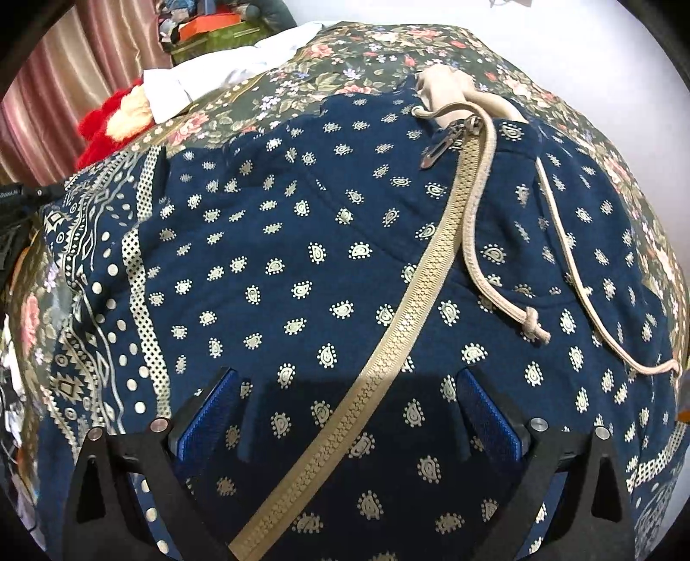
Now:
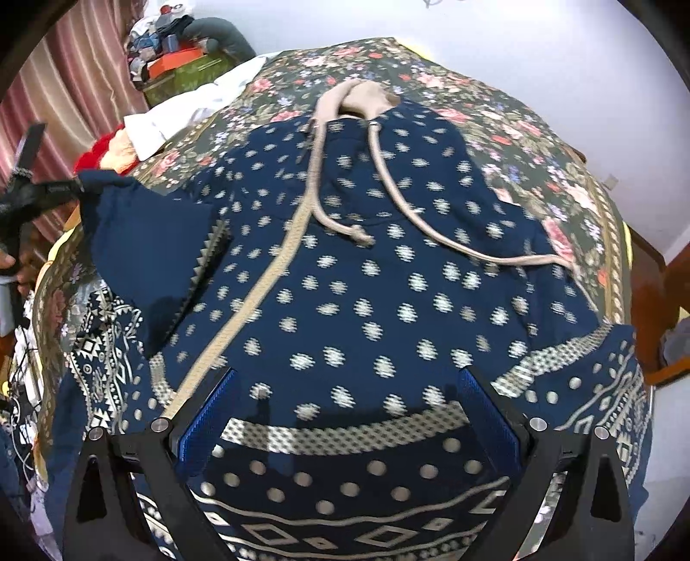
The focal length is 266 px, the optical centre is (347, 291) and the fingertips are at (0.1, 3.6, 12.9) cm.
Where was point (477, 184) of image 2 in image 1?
[634, 264]
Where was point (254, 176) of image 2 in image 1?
[336, 165]
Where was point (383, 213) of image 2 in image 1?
[555, 290]
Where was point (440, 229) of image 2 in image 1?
[606, 324]
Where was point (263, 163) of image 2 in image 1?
[351, 148]
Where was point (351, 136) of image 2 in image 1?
[529, 153]
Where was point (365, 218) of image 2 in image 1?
[536, 294]
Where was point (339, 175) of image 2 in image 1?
[512, 214]
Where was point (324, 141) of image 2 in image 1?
[494, 151]
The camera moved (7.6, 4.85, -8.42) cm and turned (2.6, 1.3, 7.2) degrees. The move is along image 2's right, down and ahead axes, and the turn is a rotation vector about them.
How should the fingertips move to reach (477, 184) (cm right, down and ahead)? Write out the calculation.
In image 1: (634, 264)
Lens distortion: too large to triangulate
Depth ≈ 18.1 cm
Right of the camera ≈ 10.3 cm
Down from the camera ≈ -8.4 cm
From the fingertips = (right, down, depth) − fingertips = (10.3, -8.4, 18.1) − (0.1, 3.6, 12.9) = (10.2, -12.0, 5.2) cm
Would closing now pinch that exact spot? no
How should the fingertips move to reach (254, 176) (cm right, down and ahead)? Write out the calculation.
In image 1: (336, 165)
Lens distortion: too large to triangulate
Depth ≈ 24.4 cm
Right of the camera ≈ -9.6 cm
Down from the camera ≈ -11.8 cm
From the fingertips = (right, down, depth) − fingertips = (-9.6, -11.8, 24.4) − (0.1, 3.6, 12.9) = (-9.7, -15.4, 11.5) cm
Would closing now pinch that exact spot? no
